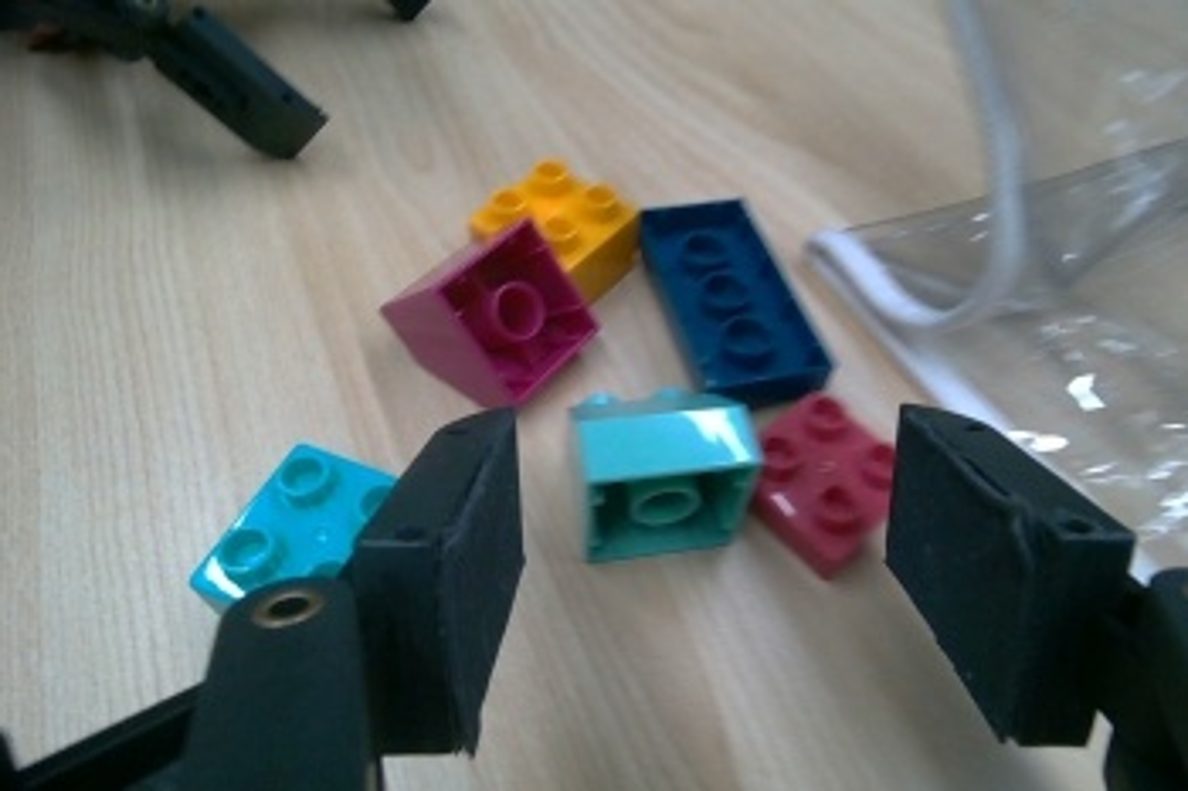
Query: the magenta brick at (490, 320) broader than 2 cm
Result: yes
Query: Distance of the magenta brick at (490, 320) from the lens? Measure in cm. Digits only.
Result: 16.1
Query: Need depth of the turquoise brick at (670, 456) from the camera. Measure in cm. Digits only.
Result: 13.1
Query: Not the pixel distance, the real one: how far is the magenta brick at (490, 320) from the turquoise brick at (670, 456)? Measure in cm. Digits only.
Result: 5.6
